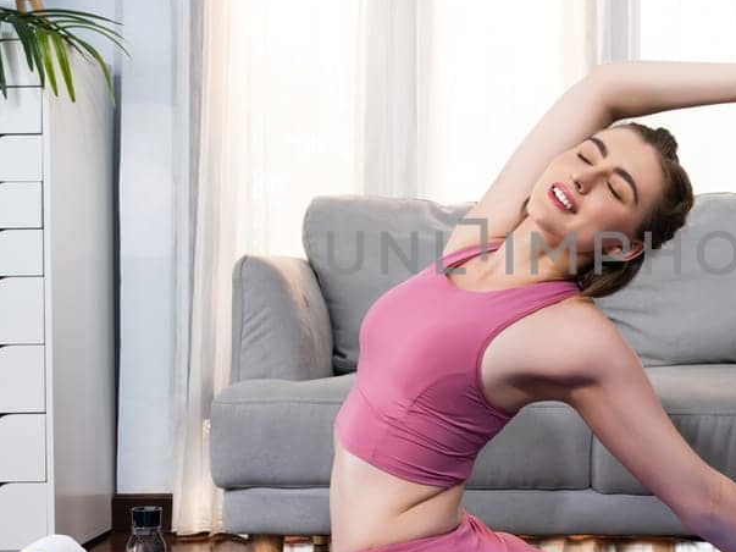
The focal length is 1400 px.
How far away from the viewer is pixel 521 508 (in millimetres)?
2873

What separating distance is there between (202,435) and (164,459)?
20 cm

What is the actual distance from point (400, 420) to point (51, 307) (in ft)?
6.62

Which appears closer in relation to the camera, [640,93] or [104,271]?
[640,93]

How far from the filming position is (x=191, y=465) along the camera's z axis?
4.04 metres

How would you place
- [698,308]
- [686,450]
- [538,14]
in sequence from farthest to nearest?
[538,14], [698,308], [686,450]

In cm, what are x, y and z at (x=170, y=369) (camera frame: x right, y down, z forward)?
(-55, 27, 418)

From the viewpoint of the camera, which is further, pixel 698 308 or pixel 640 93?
pixel 698 308

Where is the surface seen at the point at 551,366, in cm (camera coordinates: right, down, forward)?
(23, 11, 176)

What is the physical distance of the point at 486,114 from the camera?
403 centimetres

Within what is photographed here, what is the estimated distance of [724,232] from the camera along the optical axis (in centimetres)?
350

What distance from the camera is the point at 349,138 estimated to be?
4077 millimetres

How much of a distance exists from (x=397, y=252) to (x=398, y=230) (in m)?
0.06

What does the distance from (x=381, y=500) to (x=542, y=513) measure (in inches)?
42.8

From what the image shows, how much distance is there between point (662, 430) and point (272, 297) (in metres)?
1.51

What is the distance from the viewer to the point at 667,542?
10.8ft

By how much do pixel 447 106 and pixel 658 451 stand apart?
2381mm

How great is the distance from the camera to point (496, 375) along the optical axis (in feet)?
5.84

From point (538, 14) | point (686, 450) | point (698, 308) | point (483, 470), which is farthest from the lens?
point (538, 14)

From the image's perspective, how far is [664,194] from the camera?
1753 millimetres

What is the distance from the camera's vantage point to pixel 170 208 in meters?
4.19

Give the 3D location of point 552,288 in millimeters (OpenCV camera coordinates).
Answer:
(238, 17, 1808)
